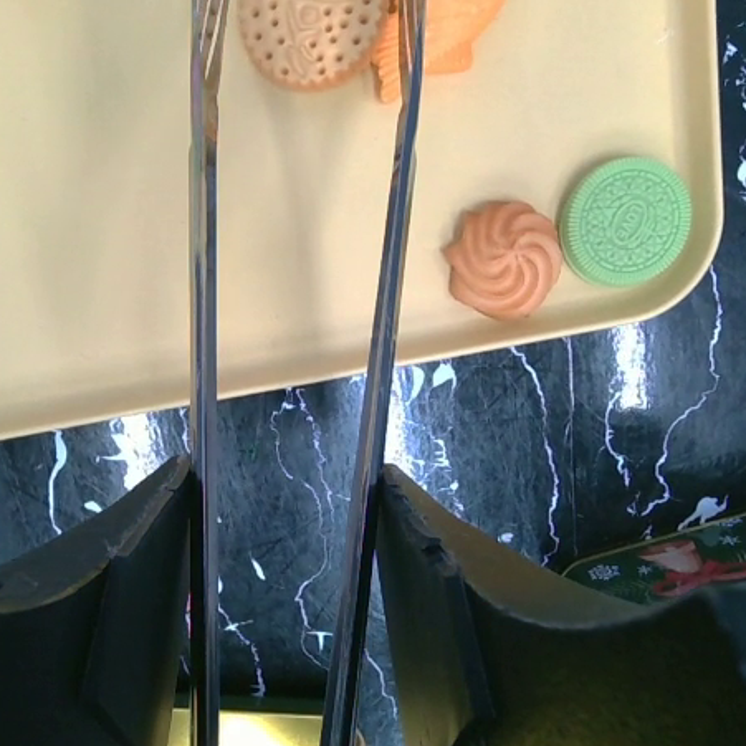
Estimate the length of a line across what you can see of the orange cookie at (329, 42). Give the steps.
Physical span ≈ 4.3 cm
Edge pixels: (245, 42), (376, 42)
Span in pixels = 376 − 245 = 131 px
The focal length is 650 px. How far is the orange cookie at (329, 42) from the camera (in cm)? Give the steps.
Distance = focal length × physical span / span in pixels = 650 × 4.3 / 131 = 21.3 cm
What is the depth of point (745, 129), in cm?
23.0
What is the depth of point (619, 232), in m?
0.226
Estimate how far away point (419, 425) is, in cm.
25.2
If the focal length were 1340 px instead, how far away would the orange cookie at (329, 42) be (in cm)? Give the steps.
Distance = focal length × physical span / span in pixels = 1340 × 4.3 / 131 = 44.0 cm
